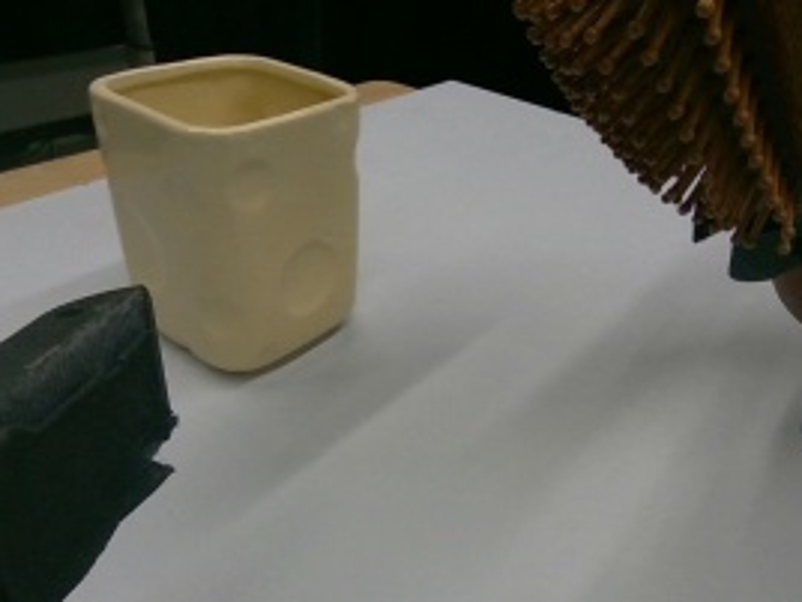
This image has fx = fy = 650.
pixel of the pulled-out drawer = No pulled-out drawer visible.
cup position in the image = 231,202
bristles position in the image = 656,88
